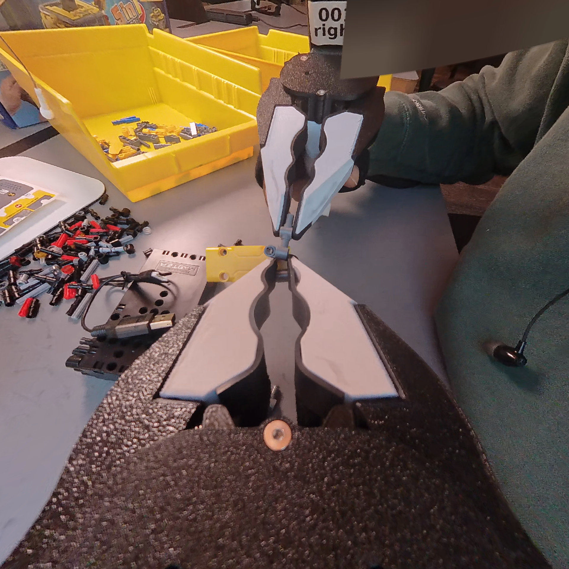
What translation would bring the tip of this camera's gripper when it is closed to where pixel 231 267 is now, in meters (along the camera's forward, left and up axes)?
(0.005, 0.035, -0.003)

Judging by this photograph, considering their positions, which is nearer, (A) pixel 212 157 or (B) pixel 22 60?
(A) pixel 212 157

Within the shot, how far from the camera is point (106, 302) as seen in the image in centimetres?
20.1

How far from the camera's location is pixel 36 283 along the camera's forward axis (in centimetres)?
20.3

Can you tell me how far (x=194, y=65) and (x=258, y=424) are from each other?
0.48 m

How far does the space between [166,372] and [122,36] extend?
21.97 inches

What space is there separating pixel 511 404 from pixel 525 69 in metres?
0.32

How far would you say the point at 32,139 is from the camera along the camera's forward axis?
35.0cm

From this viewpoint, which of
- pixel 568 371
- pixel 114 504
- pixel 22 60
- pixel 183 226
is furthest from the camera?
pixel 22 60

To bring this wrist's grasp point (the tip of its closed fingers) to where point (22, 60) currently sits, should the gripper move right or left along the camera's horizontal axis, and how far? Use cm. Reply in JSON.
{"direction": "left", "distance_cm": 35.6}

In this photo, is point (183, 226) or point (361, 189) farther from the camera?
point (361, 189)

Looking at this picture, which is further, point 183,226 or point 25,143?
point 25,143

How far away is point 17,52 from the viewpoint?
0.32 m

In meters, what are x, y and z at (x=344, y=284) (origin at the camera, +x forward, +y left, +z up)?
(0.232, -0.058, 0.000)

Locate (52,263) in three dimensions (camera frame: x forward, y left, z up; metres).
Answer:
(0.217, 0.211, 0.020)

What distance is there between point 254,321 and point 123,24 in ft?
1.97

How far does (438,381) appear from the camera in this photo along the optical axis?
0.224ft

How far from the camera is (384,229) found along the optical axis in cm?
28.5

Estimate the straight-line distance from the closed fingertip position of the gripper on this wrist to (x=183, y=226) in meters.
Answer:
0.17

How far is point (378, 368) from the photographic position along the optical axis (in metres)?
0.07

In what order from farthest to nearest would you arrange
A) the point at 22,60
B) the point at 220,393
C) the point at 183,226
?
1. the point at 22,60
2. the point at 183,226
3. the point at 220,393

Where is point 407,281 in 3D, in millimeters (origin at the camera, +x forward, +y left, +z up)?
(239, -123, 3)

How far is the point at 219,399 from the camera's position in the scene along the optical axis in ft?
0.21

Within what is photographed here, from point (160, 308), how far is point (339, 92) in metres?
0.20

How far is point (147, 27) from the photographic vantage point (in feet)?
1.40

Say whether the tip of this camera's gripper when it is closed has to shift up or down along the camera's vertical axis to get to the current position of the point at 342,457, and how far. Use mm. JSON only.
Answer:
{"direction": "down", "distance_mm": 50}

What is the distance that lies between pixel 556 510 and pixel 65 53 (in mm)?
671
